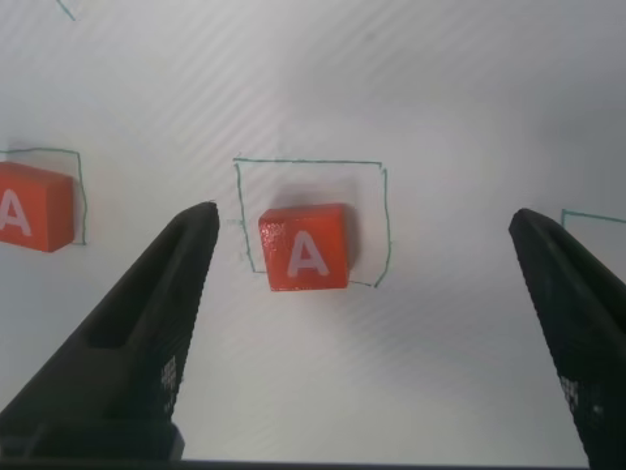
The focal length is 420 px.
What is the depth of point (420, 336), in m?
0.178
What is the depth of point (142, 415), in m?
0.078
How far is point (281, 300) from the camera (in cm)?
18.1
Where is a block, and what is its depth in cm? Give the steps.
Position in the image: (22, 193)
Edge pixels: (24, 165), (24, 246)
Size in pixels = 246 - 165 = 81 px
True size: about 3.2 cm
Distance from the camera = focal length * true size / size in pixels = 420 * 3.2 / 81 = 16.6 cm
